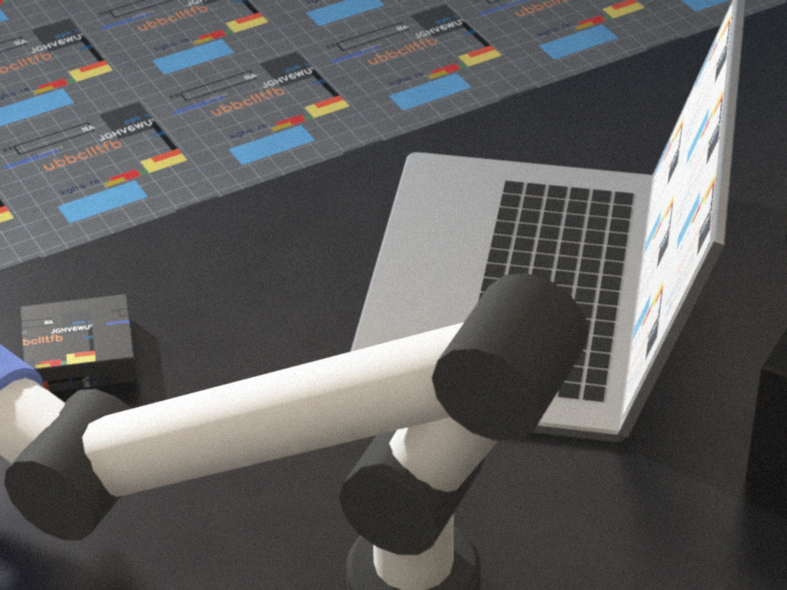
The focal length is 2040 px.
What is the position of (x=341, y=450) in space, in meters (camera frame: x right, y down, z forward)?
(-0.039, 0.117, 1.531)

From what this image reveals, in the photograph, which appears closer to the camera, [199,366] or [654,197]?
[199,366]

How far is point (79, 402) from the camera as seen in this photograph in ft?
4.528

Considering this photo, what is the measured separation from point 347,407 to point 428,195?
0.518 m

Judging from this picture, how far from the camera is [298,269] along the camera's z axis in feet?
5.559

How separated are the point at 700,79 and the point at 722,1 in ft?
5.449

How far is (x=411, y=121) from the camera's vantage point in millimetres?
3039

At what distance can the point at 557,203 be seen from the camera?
5.698 feet

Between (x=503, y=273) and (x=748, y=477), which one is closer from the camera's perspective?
(x=748, y=477)

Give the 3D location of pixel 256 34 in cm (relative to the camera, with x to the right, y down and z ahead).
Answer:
(-21.7, -41.3, 322.5)

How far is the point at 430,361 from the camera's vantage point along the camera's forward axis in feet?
4.044

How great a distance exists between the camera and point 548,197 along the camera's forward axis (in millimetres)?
1745

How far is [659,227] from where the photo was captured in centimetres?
164.2

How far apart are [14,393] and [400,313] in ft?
1.190

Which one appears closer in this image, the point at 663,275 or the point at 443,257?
the point at 663,275

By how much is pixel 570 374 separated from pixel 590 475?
0.098 m

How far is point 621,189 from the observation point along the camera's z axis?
1753 millimetres
